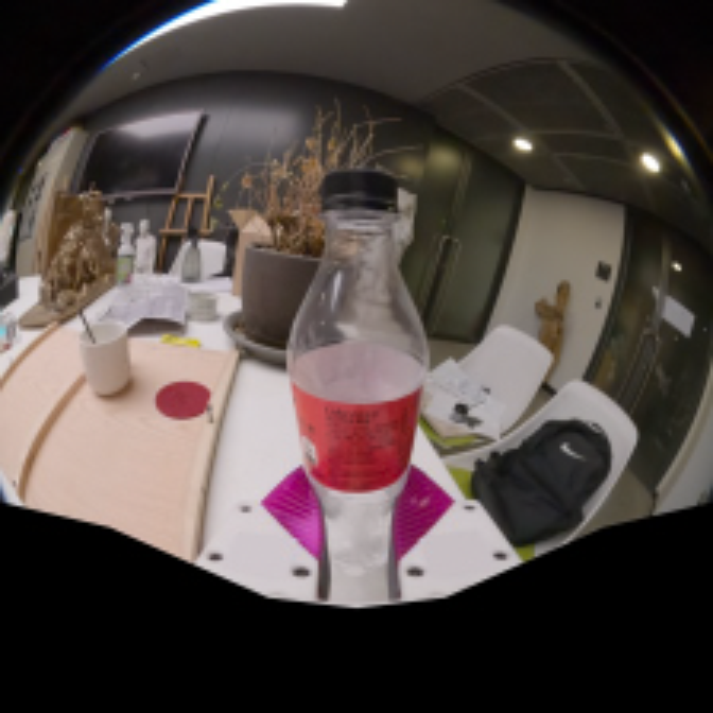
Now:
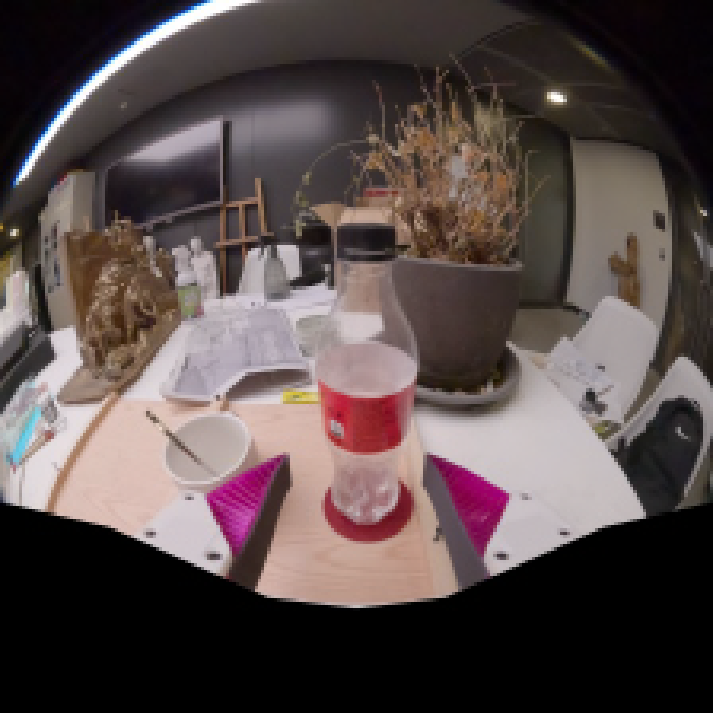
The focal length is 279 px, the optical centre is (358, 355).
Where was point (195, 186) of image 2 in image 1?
[160, 170]
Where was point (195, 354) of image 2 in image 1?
[116, 307]
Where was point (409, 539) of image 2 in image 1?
[196, 421]
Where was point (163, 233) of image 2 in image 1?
[121, 209]
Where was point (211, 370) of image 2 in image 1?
[123, 317]
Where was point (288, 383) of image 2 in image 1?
[168, 332]
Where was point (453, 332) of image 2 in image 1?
[275, 303]
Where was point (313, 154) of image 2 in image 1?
[267, 162]
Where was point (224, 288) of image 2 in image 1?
[157, 271]
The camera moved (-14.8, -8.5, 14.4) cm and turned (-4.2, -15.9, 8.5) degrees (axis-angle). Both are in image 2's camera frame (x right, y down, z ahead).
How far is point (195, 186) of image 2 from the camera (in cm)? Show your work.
Match in image 1: (160, 170)
Lens distortion: too large to triangulate
Depth ~ 171.7 cm
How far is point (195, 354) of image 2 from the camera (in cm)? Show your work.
Match in image 1: (116, 307)
Lens distortion: too large to triangulate
Depth ~ 51.5 cm
